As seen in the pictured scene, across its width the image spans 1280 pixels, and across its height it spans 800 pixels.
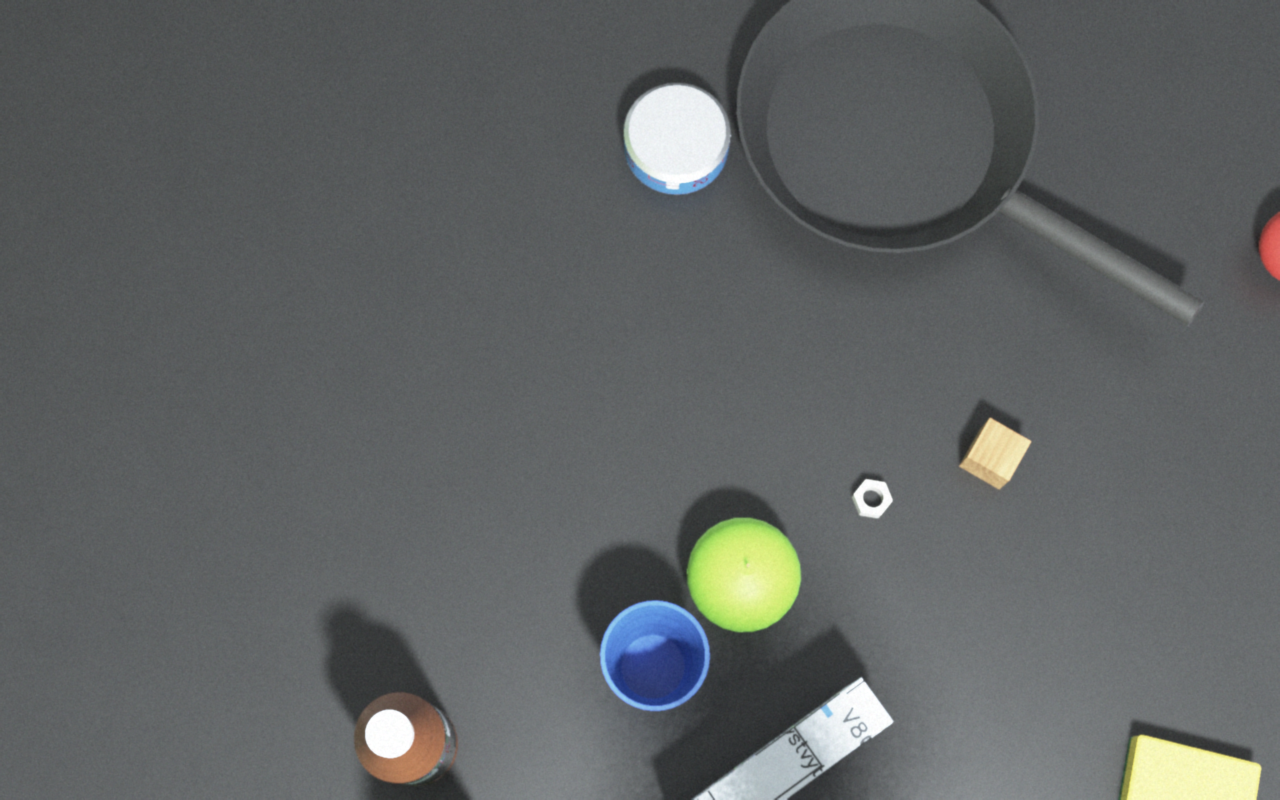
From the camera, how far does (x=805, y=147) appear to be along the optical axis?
1.413 m

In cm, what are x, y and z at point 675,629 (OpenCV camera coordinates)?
(2.6, 16.9, 128.0)

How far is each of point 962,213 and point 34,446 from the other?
753mm

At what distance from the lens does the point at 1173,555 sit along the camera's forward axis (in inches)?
52.77

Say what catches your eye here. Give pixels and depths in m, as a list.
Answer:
- can (676, 138): 1.380 m
- pan (907, 131): 1.417 m

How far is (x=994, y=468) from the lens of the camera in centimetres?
131.9

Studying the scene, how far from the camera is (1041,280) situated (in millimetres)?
1392

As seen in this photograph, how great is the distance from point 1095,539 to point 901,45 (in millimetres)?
433

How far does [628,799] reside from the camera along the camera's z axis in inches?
50.90

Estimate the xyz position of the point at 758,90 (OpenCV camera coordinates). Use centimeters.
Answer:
(9.6, -25.0, 140.4)

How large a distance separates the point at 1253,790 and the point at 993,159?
0.526 metres

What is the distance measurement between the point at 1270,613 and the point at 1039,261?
0.325 m

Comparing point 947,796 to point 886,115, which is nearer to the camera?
point 947,796

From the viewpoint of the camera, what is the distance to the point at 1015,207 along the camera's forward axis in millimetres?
1359

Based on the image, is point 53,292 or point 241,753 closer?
point 241,753

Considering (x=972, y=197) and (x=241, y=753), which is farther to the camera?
(x=972, y=197)

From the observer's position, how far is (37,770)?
4.245 ft

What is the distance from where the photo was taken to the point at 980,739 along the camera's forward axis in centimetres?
130.6
